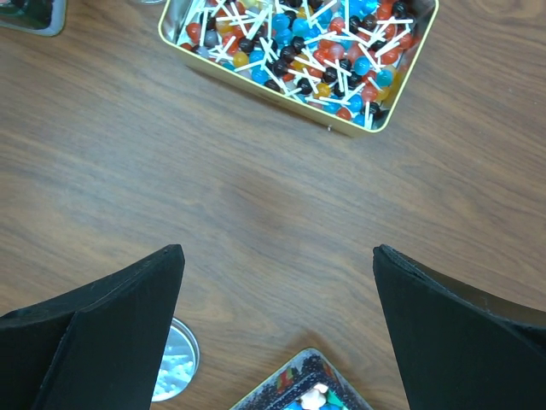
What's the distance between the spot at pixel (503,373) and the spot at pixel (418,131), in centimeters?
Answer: 29 centimeters
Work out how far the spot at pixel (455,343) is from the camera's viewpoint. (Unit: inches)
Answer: 3 inches
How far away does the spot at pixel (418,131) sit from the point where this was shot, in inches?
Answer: 12 inches
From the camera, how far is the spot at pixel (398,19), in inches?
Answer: 11 inches
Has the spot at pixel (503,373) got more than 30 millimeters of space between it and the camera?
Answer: yep
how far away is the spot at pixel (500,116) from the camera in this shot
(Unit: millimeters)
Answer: 315 millimeters
